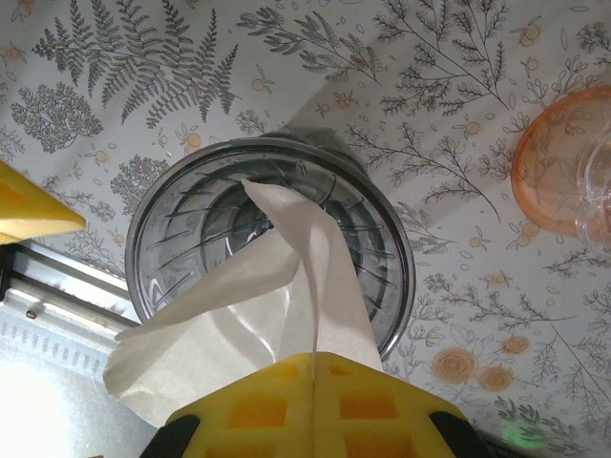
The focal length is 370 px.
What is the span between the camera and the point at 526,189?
0.273 meters

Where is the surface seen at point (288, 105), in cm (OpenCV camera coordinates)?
(-1.5, -9.2, 27.8)

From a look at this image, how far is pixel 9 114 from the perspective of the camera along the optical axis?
0.983 feet

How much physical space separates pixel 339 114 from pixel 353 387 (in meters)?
0.235

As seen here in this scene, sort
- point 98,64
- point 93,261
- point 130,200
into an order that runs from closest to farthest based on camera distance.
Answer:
point 98,64 → point 130,200 → point 93,261

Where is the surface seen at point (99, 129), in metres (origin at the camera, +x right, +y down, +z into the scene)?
(-0.168, -0.080, 0.297)

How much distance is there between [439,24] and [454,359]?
0.274 metres

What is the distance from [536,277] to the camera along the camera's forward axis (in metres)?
0.302

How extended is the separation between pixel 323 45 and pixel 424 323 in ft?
0.789

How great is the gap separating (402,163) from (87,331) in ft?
1.102

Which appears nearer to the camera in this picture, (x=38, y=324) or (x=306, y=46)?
(x=306, y=46)

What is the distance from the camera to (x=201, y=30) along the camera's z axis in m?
0.266

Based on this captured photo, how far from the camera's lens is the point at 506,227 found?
0.957 feet

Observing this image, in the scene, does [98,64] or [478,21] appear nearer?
[478,21]

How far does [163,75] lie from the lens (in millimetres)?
279

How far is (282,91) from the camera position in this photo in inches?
10.82

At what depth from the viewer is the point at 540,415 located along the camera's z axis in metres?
0.346
